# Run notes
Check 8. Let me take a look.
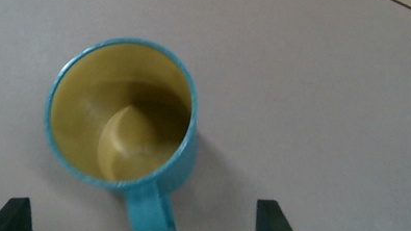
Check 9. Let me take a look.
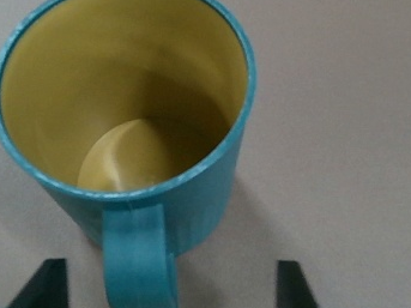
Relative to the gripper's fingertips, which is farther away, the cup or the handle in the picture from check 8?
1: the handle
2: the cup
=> 2
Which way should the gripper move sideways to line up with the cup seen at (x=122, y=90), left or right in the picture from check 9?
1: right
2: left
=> 2
